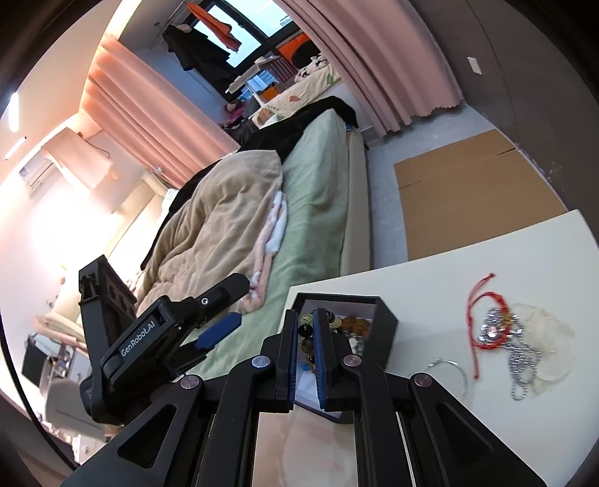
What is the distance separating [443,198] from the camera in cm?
80.0

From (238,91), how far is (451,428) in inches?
96.28

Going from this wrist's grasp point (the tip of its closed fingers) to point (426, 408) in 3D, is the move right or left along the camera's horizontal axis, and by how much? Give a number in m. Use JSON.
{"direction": "right", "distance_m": 0.034}

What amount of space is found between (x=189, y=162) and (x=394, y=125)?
1752mm

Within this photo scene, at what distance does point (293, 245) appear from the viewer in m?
0.467

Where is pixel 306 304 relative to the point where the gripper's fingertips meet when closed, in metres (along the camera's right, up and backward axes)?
(0.003, -0.017, -0.132)

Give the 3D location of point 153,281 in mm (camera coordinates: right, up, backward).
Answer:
(-655, -104, -858)

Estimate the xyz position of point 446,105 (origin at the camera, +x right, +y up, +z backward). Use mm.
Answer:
(917, 973, -1014)

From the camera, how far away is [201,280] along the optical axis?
45.5 centimetres

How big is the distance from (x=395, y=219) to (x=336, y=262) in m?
0.507

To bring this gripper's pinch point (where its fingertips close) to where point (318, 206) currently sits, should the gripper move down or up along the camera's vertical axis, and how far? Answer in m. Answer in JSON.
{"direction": "up", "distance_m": 0.164}

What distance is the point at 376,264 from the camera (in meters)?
0.856

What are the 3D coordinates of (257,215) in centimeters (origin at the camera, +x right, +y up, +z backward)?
(-11.2, 10.4, -54.9)

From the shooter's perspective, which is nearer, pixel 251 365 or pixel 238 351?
pixel 251 365

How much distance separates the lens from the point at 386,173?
114.7cm

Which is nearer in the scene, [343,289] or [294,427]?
[294,427]

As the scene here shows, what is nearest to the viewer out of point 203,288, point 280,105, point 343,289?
point 343,289

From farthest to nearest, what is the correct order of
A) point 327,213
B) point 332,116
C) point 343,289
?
point 332,116, point 327,213, point 343,289

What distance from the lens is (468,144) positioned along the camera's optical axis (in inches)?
32.94

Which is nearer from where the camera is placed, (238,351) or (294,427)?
(294,427)

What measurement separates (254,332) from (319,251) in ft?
0.742

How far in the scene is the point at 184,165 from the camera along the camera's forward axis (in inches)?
73.90

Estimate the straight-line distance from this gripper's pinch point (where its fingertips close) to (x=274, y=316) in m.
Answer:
0.250

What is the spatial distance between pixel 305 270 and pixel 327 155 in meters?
0.471

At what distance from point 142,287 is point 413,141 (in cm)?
166.7

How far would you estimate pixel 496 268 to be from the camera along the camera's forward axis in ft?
0.568

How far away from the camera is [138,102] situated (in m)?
1.249
